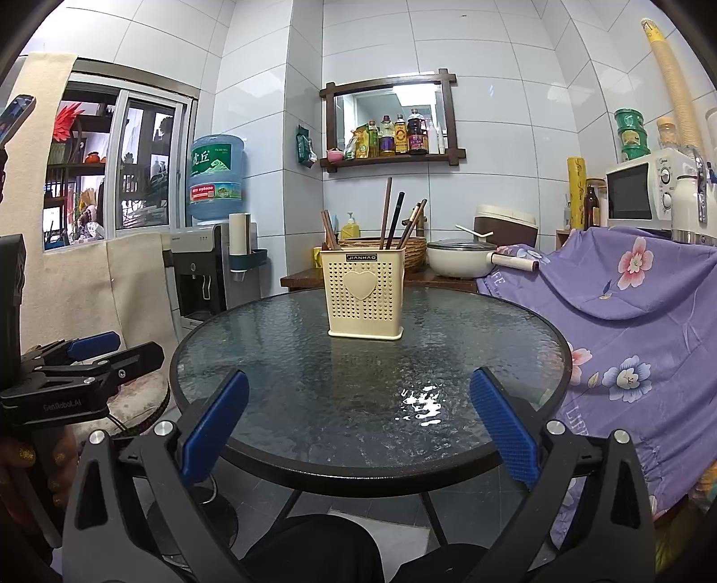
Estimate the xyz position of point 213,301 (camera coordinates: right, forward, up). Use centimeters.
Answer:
(-60.8, 104.7, -5.1)

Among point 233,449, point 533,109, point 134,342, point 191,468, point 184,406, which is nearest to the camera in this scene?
point 191,468

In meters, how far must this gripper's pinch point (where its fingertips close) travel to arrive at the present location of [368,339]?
0.362

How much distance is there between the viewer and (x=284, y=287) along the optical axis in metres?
1.240

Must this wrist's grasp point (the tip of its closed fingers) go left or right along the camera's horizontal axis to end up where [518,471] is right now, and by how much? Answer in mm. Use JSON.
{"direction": "right", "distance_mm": 52}

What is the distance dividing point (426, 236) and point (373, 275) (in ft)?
3.356

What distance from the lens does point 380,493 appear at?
0.185m

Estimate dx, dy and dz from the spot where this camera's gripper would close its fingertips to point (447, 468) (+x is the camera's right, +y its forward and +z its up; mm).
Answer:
(73, 58, -114)

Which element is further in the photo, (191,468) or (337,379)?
(337,379)

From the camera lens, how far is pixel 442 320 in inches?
22.07

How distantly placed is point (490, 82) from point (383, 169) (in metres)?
0.831

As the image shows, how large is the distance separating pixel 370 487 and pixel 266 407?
158mm

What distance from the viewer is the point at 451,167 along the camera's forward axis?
1.270 metres

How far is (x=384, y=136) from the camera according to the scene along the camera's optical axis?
4.117 ft

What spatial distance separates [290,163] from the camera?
3.831 feet

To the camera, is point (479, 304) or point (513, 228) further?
point (513, 228)

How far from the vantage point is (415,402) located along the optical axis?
0.295 meters

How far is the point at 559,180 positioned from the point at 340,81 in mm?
1371

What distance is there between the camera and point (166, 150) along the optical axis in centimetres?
100.4

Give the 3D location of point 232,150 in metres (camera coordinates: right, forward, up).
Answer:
(-0.556, 1.017, 0.613)

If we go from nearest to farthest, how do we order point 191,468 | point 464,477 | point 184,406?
point 191,468, point 464,477, point 184,406

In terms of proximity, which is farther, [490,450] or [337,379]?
[337,379]

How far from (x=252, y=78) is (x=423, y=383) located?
1569 mm

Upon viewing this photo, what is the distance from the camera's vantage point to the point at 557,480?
0.045m

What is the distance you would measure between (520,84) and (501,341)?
150.0 cm

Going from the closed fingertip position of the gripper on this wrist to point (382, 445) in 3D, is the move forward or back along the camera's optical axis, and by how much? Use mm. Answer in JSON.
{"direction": "forward", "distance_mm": 100}

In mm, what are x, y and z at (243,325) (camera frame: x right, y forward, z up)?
(-257, 574, -82)
